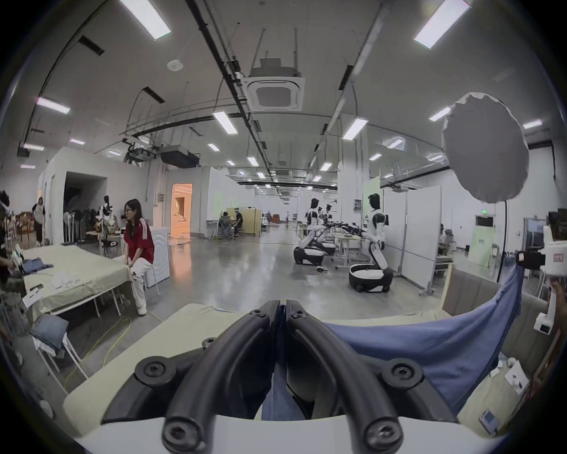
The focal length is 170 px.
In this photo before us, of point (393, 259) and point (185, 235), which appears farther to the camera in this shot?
point (185, 235)

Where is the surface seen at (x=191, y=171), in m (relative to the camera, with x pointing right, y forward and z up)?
(-4.109, 6.657, 2.475)

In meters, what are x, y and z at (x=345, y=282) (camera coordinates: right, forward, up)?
(1.126, 2.884, -1.005)

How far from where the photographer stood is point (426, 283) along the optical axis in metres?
2.174

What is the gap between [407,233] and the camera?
2936mm

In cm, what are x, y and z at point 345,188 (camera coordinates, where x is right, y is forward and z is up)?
(229.5, 600.1, 144.3)

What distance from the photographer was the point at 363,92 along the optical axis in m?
3.970

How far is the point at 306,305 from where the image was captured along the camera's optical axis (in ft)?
6.781

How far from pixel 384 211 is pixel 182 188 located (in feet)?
26.318

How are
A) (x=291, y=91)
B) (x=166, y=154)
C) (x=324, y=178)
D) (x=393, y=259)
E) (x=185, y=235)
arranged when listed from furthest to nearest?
(x=324, y=178), (x=185, y=235), (x=166, y=154), (x=393, y=259), (x=291, y=91)

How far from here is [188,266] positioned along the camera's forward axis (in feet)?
10.512

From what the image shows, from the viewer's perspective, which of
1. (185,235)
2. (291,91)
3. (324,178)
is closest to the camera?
(291,91)

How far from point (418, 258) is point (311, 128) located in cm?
668.8

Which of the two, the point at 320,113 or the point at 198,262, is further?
the point at 320,113

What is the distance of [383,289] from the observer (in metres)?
2.335

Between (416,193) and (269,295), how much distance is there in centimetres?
323.2

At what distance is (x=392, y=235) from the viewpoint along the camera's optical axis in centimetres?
349.7

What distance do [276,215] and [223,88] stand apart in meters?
6.012

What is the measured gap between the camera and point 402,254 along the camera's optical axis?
9.977ft

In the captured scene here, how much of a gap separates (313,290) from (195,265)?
8.317 feet

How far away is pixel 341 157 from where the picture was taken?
6.013 meters

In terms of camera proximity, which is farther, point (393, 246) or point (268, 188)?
point (268, 188)

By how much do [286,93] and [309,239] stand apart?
3152mm
